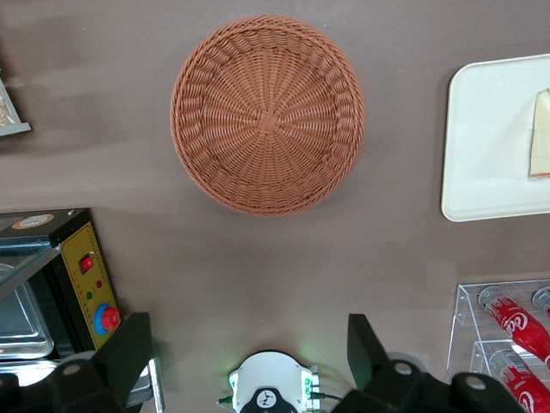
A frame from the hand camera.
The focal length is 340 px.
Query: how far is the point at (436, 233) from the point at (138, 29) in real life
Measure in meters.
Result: 0.613 m
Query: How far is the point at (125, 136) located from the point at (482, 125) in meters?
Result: 0.599 m
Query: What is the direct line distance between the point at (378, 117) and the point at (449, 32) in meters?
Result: 0.156 m
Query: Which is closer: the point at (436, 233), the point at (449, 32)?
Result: The point at (449, 32)
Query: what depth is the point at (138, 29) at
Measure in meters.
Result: 0.515 m
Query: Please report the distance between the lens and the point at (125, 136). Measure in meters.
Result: 0.574 m
